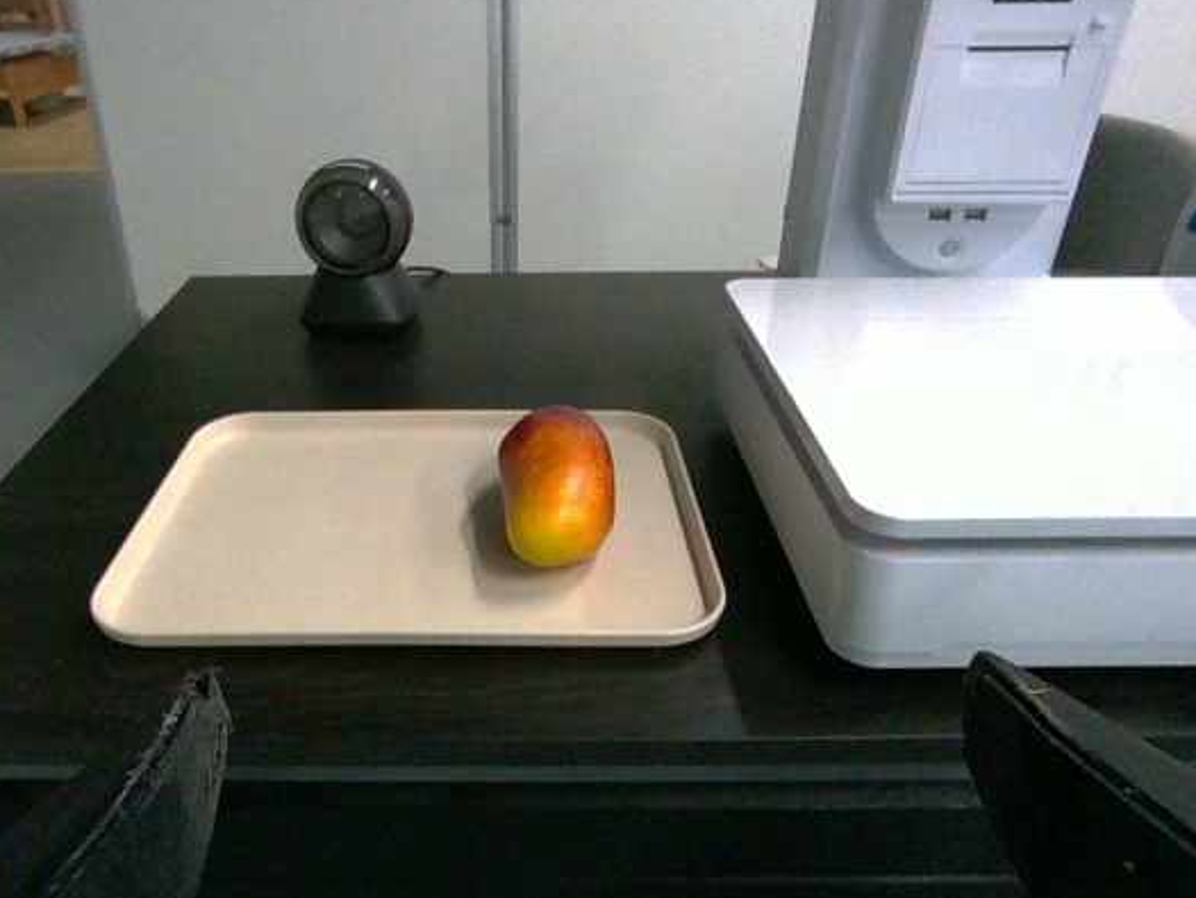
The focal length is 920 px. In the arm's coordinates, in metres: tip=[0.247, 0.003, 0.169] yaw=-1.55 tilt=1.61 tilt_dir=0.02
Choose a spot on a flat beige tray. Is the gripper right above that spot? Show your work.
Flat beige tray: at (330, 530)
Going straight down, the gripper lands: below the picture
Offset right in the picture ≈ -0.102 m
Offset up in the picture ≈ 0.349 m
Picture right, in the arm's axes = (cos(yaw), sin(yaw)) = (cos(-1.55), sin(-1.55)) = (0.021, -1.000)
Picture up, in the arm's axes = (-sin(yaw), cos(yaw)) = (1.000, 0.021)
Move = offset right × picture right + offset up × picture up = -0.102 × (0.021, -1.000) + 0.349 × (1.000, 0.021) = (0.347, 0.109) m
Goal = tip + move = (0.247, 0.003) + (0.347, 0.109) = (0.594, 0.112) m
Distance to move = √(0.347² + 0.109²) = 0.364 m
Lined up (within 0.02 m)? 0.364 ≥ 0.02, so no
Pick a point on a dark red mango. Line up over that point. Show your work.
Dark red mango: at (555, 485)
Going straight down, the gripper lands: below the picture
Offset right in the picture ≈ 0.018 m
Offset up in the picture ≈ 0.313 m
Picture right, in the arm's axes = (cos(yaw), sin(yaw)) = (cos(-1.55), sin(-1.55)) = (0.021, -1.000)
Picture up, in the arm's axes = (-sin(yaw), cos(yaw)) = (1.000, 0.021)
Move = offset right × picture right + offset up × picture up = 0.018 × (0.021, -1.000) + 0.313 × (1.000, 0.021) = (0.313, -0.011) m
Goal = tip + move = (0.247, 0.003) + (0.313, -0.011) = (0.560, -0.008) m
Distance to move = √(0.313² + (-0.011)²) = 0.313 m
Lined up already (within 0.02 m)? 0.313 ≥ 0.02, so no
